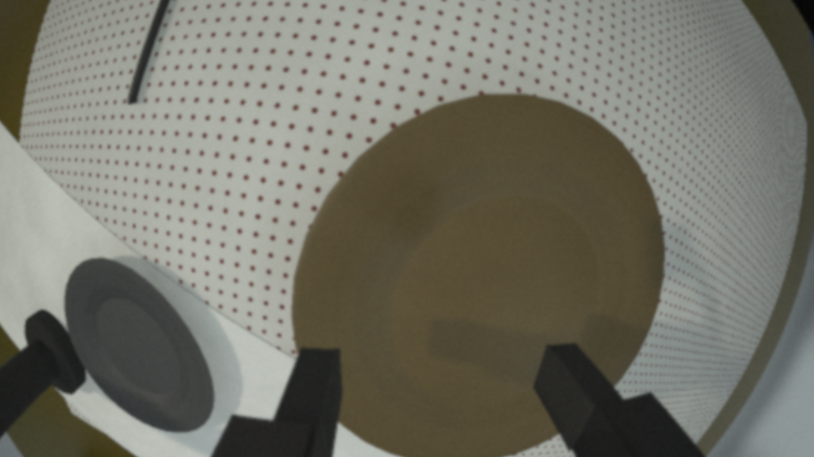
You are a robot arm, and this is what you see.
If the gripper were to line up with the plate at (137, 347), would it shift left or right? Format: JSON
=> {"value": "left"}
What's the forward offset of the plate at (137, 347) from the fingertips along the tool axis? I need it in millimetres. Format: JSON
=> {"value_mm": 48}
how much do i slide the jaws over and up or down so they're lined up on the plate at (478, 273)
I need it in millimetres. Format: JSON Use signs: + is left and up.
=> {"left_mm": -25, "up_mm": 23}
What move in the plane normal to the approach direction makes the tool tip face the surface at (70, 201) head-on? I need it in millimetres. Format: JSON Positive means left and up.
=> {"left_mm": 251, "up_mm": 77}
